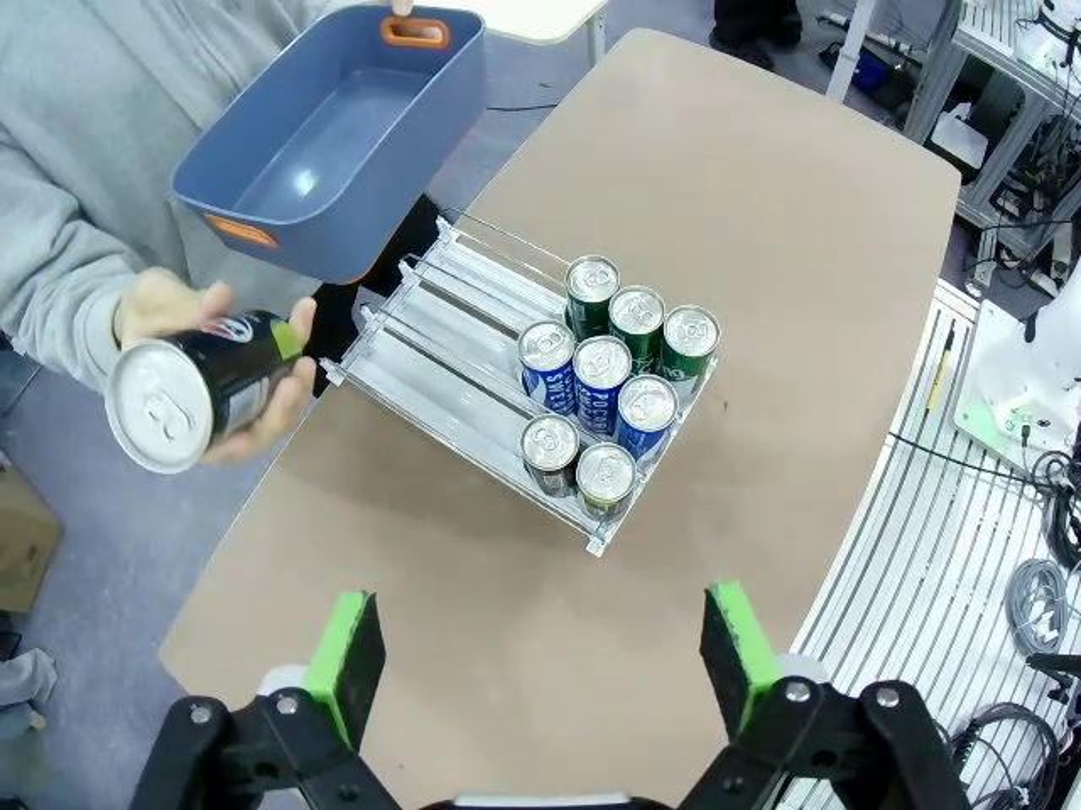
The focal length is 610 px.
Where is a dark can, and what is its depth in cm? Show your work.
Location: (549, 437)
Edges: (522, 455), (576, 455)
Size in the image = 576 − 522 = 54 px
True size ≈ 4.6 cm
Depth = focal length × true size / size in the image = 610 × 4.6 / 54 = 52.0 cm
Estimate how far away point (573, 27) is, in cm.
90.7
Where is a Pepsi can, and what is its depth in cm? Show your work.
Location: (546, 345)
Edges: (523, 368), (572, 367)
Size in the image = √((572 − 523)² + (368 − 367)²) = 49 px
True size ≈ 4.3 cm
Depth = focal length × true size / size in the image = 610 × 4.3 / 49 = 53.5 cm
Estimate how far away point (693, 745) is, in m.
0.534
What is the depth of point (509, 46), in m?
2.128
